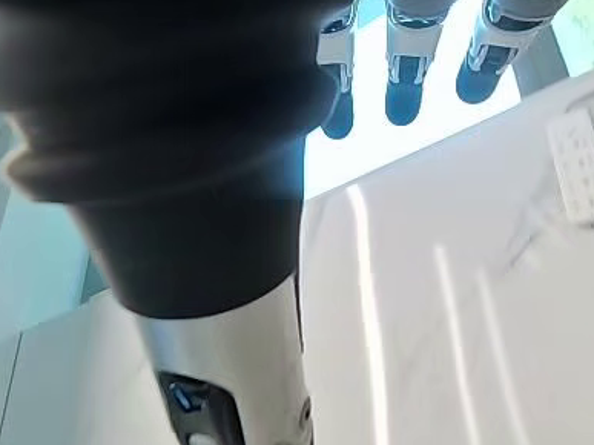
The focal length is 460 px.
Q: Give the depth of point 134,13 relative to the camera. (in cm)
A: 4.5 cm
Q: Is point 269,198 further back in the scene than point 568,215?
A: no
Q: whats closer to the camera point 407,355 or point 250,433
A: point 250,433
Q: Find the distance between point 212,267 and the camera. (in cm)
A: 5.6 cm
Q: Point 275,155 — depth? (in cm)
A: 5.5 cm
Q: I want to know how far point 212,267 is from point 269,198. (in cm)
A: 1.1 cm
